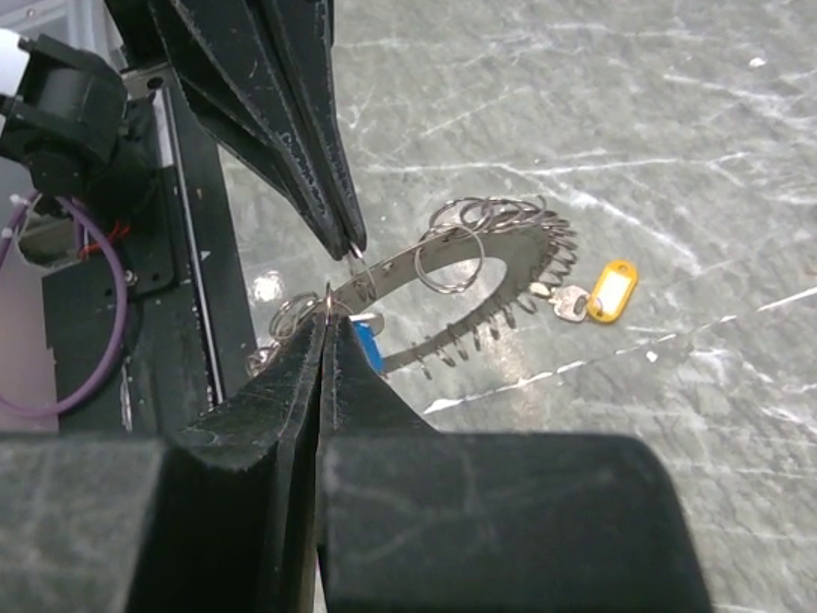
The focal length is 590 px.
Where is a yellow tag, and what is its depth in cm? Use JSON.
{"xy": [618, 278], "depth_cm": 40.2}
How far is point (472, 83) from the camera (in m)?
0.496
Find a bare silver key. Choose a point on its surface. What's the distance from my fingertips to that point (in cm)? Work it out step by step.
Where the fingertips would meet: at (326, 327), depth ≈ 14.9 cm
Bare silver key: at (568, 301), depth ≈ 40.5 cm
Forward = object depth − fingertip depth = 40.5 − 14.9 = 25.6 cm
Right of the fingertips ≈ 15.7 cm
Down from the fingertips ≈ 1.4 cm
Distance = √(forward² + right² + down²) = √(25.6² + 15.7² + 1.4²) = 30.1 cm
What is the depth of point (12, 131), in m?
0.368
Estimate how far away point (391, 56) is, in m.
0.525
